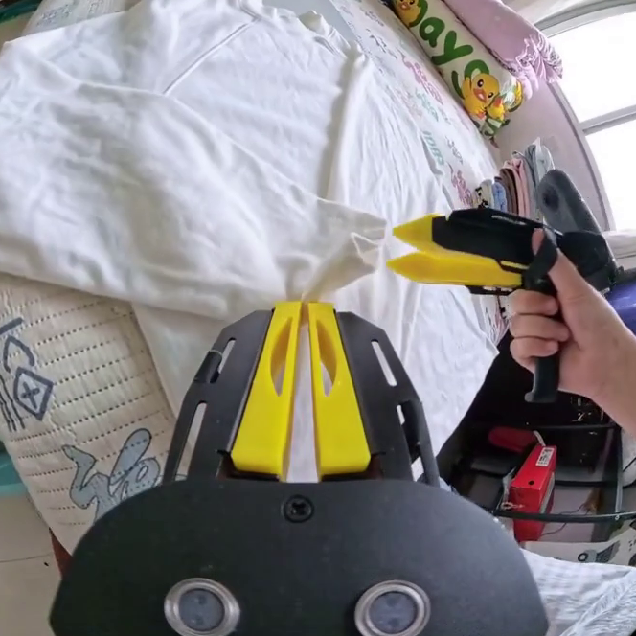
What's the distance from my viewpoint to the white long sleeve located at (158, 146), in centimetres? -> ~13.7 centimetres
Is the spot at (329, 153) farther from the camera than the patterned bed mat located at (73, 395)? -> yes
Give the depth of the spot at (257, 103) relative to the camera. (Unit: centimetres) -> ~20.4 centimetres
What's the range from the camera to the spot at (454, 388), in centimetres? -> ~35.1 centimetres
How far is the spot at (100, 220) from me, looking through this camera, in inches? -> ~5.1 inches
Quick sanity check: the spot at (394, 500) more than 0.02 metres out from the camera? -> yes
